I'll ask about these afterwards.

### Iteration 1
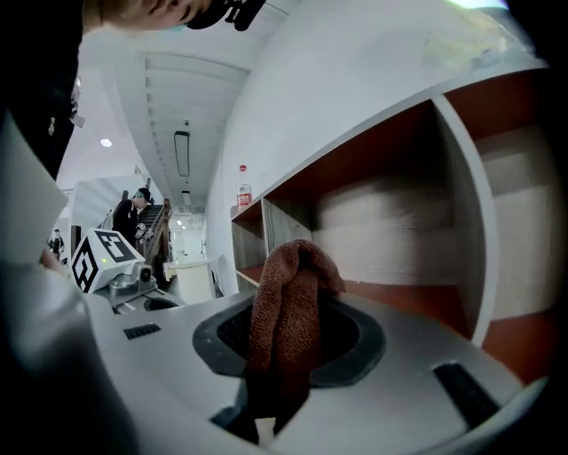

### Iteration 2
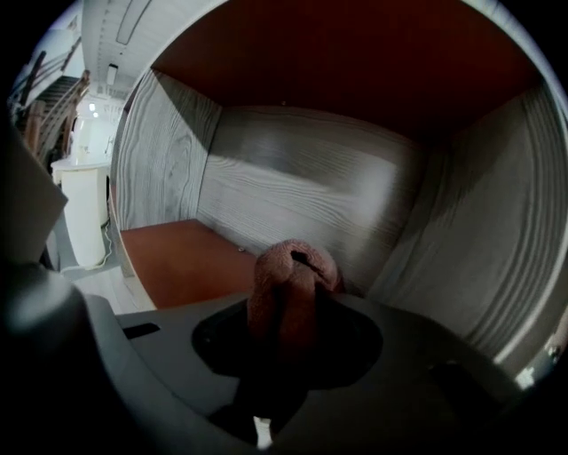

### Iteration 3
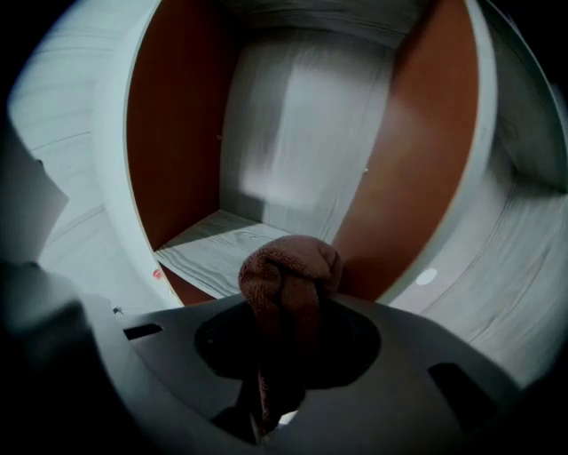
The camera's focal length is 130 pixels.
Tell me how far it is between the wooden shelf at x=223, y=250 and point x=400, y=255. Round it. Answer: 0.17 metres
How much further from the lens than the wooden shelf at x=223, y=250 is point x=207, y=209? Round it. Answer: 0.05 metres
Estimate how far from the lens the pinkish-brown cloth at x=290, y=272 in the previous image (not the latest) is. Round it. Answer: 0.08 metres
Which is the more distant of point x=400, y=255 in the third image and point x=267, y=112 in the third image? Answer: Point x=267, y=112 in the third image
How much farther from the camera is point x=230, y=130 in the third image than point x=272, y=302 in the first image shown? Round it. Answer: 0.09 metres
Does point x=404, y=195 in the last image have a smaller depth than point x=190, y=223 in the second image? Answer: Yes
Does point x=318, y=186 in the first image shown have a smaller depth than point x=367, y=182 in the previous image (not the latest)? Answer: No
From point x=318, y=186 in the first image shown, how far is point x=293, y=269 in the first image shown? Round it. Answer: 0.22 metres
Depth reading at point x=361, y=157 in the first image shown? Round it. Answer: 0.16 metres
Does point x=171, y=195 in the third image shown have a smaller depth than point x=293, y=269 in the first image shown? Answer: No
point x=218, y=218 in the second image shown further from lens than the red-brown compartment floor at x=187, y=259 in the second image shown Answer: Yes
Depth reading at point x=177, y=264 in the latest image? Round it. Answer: 0.12 metres
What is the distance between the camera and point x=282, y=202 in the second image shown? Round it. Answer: 0.16 metres
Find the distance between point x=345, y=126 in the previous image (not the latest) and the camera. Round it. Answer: 0.12 metres
